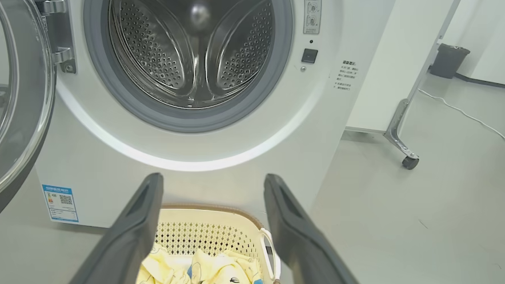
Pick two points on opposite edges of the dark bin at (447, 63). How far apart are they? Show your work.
True size ≈ 27.7 cm
Endpoints: (441, 76), (456, 46)
Apparent size = √((456 - 441)² + (76 - 46)²) = 34 px
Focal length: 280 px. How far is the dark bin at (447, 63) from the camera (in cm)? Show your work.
Distance = focal length · true size / apparent size = 280 · 27.7 / 34 = 228.1 cm
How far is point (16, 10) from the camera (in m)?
0.316
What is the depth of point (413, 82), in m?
1.126
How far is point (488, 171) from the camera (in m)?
1.162
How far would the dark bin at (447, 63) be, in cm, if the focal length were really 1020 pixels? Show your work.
Distance = focal length · true size / apparent size = 1020 · 27.7 / 34 = 831.0 cm
